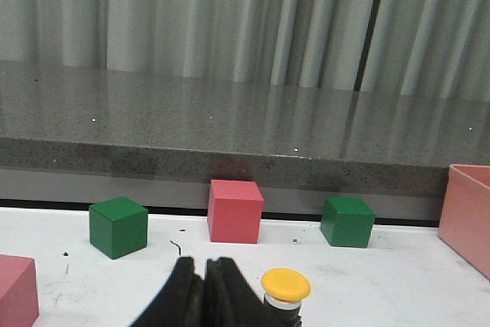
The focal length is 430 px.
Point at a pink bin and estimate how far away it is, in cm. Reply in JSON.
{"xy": [465, 214], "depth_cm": 53.9}
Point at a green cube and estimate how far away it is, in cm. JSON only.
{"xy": [117, 219], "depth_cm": 46.3}
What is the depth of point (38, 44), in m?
1.115
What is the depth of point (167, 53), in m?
1.142
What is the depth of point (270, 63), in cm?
116.5
